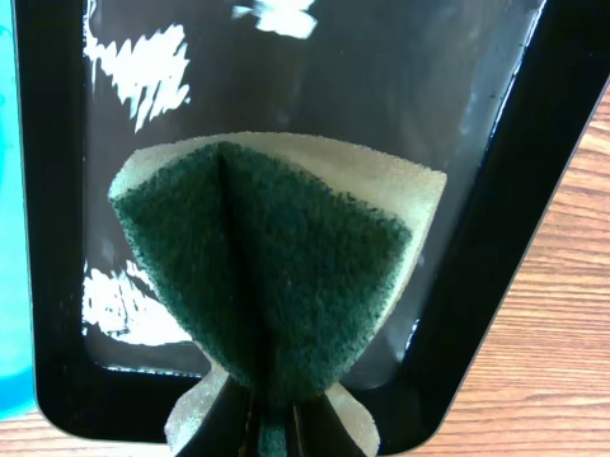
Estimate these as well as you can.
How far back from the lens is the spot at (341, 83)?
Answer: about 6.7 in
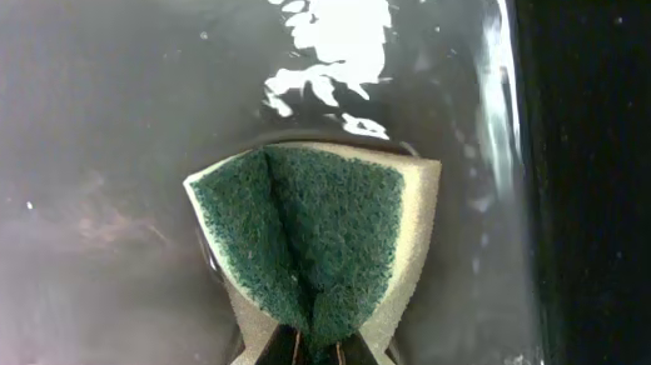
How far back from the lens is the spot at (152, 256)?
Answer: about 4.2 in
